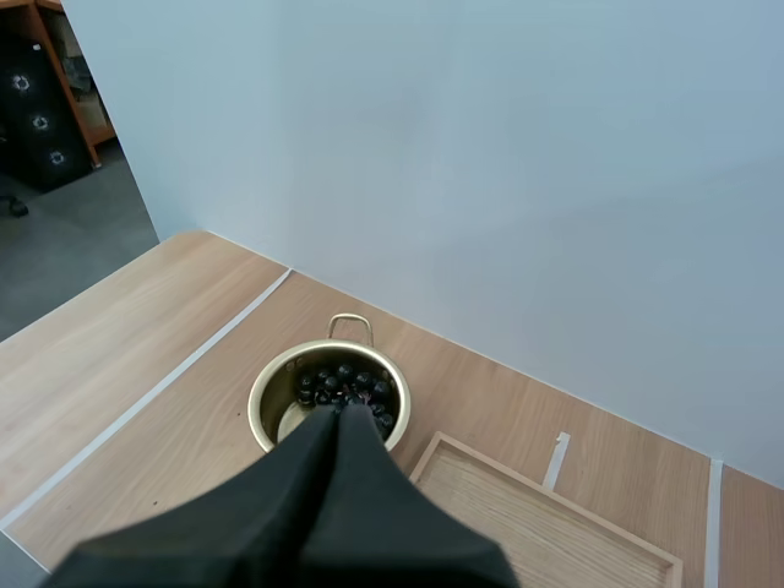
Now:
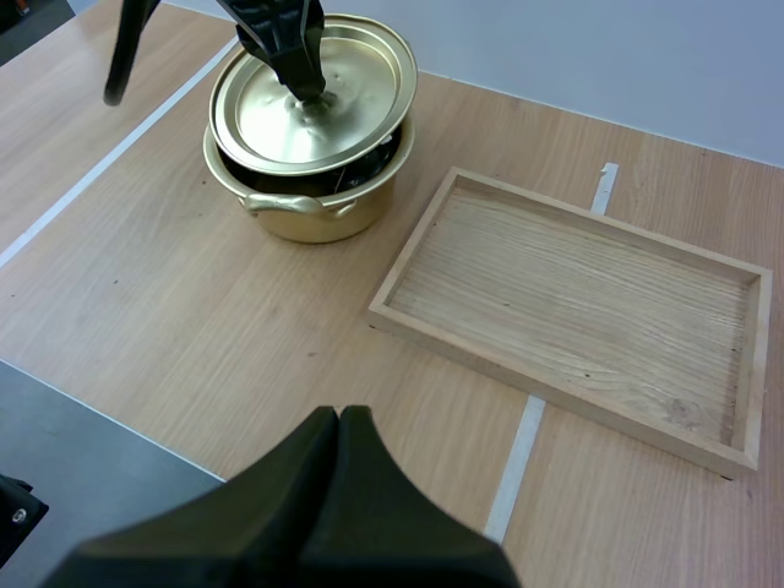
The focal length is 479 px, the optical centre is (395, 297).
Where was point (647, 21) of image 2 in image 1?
[589, 339]
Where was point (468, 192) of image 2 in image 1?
[448, 452]
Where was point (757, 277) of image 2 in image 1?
[671, 565]
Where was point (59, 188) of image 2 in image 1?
[122, 404]
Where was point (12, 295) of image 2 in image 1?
[68, 507]
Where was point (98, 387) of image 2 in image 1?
out of view
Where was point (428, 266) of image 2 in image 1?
hidden
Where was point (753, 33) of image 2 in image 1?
[662, 364]
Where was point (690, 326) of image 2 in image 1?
out of view
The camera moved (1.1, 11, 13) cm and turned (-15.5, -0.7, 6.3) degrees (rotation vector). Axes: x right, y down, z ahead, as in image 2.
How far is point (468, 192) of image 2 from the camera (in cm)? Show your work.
In image 1: (448, 452)
Lens distortion: small
Without the rotation = (448, 452) rotated by (15.5, 0.7, -6.3) degrees = (460, 311)
Shift in y = 311 - 192 = 119 px
Pixels from centre = 311 - 297 = 14 px
Depth = (focal length * move down - pixels from centre * move ahead) / shift = (479 * 11 - 14 * 13) / 119 = (5269 - 182) / 119 = 5087 / 119 = 42.7 cm
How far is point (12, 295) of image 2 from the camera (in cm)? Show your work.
In image 1: (68, 507)
Lens distortion: small
Without the rotation = (68, 507) rotated by (15.5, 0.7, -6.3) degrees = (119, 395)
Shift in x = 119 - 12 = 107 px
Pixels from centre = 119 - 395 = -276 px
Depth = (focal length * move right - pixels from centre * move ahead) / shift = (479 * 1.1 - (-276) * 13) / 107 = (526.9 - (-3588)) / 107 = 4114.9 / 107 = 38.5 cm
